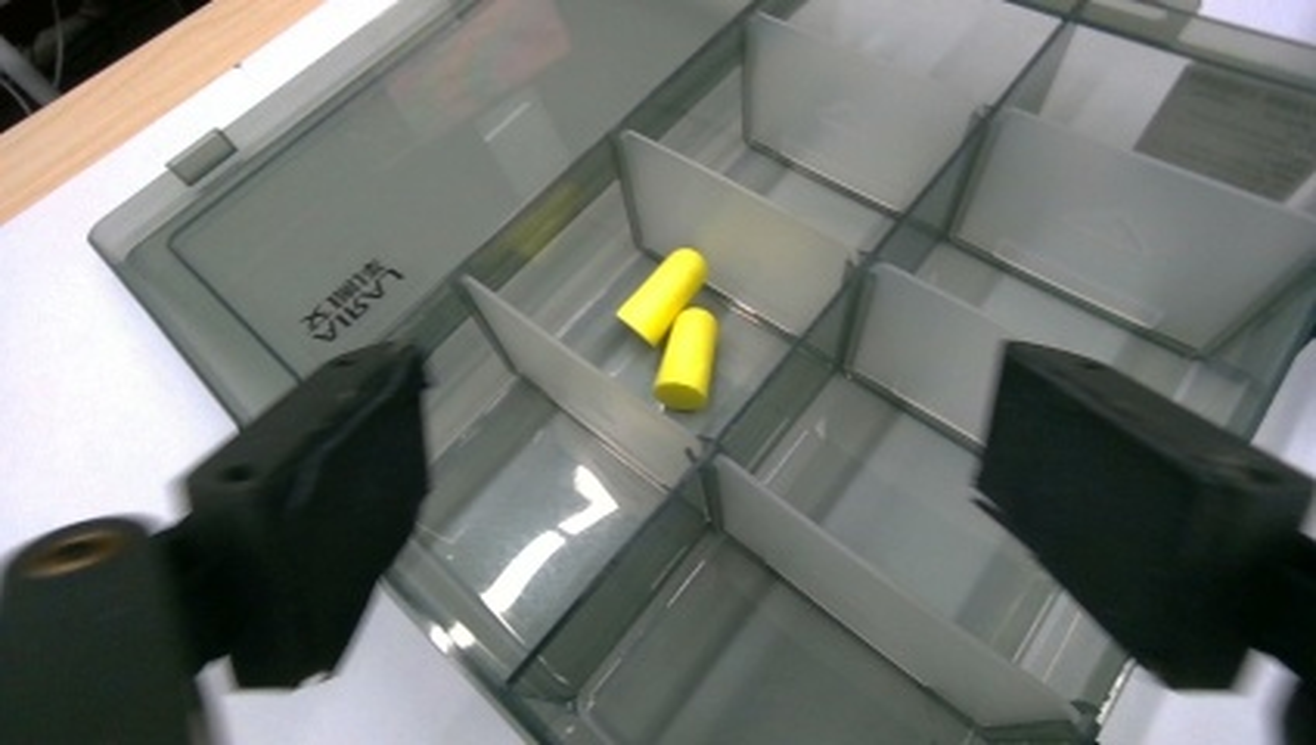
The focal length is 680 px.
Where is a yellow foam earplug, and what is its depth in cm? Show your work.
Location: (650, 308)
Endpoints: (635, 331), (694, 252)
Size in the image = sqrt((694 - 635)^2 + (331 - 252)^2) = 99 px
True size: about 2.4 cm
Distance from the camera = focal length * true size / size in the image = 680 * 2.4 / 99 = 16.5 cm
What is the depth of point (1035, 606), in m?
0.131
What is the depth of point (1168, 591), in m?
0.066
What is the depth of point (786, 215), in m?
0.132
